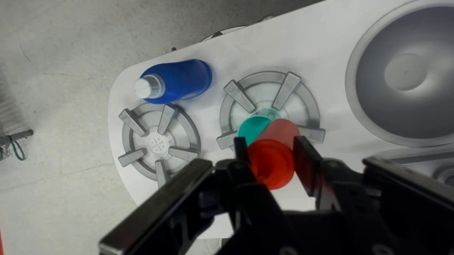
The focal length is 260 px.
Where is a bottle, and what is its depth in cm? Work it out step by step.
Pixel: (172, 81)
Opposite edges: (169, 63), (177, 100)
Size in pixels = sqrt((177 - 169)**2 + (100 - 63)**2) = 38 px
Actual size ~ 4.1 cm
Distance from the camera = focal length * actual size / size in pixels = 260 * 4.1 / 38 = 28.1 cm
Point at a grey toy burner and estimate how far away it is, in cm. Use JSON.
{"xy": [161, 137], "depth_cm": 39.5}
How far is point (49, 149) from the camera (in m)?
1.09
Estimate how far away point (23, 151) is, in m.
1.14
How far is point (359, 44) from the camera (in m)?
0.31
